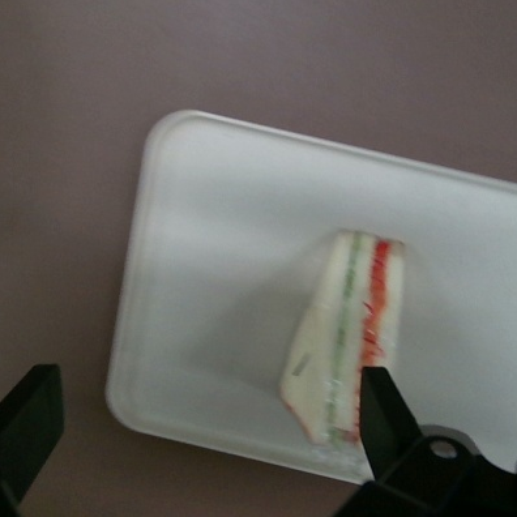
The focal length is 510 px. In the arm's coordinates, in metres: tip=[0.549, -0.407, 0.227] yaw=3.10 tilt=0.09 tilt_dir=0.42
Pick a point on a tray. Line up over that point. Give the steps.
Tray: at (225, 230)
Where the gripper would land: (257, 221)
Gap right in the picture ≈ -0.025 m
Gap up in the picture ≈ -0.007 m
Picture right, in the arm's axes = (cos(yaw), sin(yaw)) = (cos(3.10), sin(3.10)) = (-0.999, 0.042)
Picture up, in the arm's axes = (-sin(yaw), cos(yaw)) = (-0.042, -0.999)
Move = gap right * picture right + gap up * picture up = -0.025 * (-0.999, 0.042) + (-0.007) * (-0.042, -0.999) = (0.025, 0.006) m
Goal = tip + move = (0.549, -0.407) + (0.025, 0.006) = (0.574, -0.401) m
Length of the move = sqrt(0.025^2 + 0.006^2) = 0.026 m
Lined up to begin with (within 0.02 m)? 0.026 >= 0.02, so no
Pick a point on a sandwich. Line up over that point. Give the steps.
Sandwich: at (347, 328)
Where the gripper would land: (257, 221)
Gap right in the picture ≈ 0.064 m
Gap up in the picture ≈ -0.069 m
Picture right, in the arm's axes = (cos(yaw), sin(yaw)) = (cos(3.10), sin(3.10)) = (-0.999, 0.042)
Picture up, in the arm's axes = (-sin(yaw), cos(yaw)) = (-0.042, -0.999)
Move = gap right * picture right + gap up * picture up = 0.064 * (-0.999, 0.042) + (-0.069) * (-0.042, -0.999) = (-0.061, 0.072) m
Goal = tip + move = (0.549, -0.407) + (-0.061, 0.072) = (0.488, -0.335) m
Length of the move = sqrt((-0.061)^2 + 0.072^2) = 0.094 m
Lined up to begin with (within 0.02 m)? 0.094 >= 0.02, so no
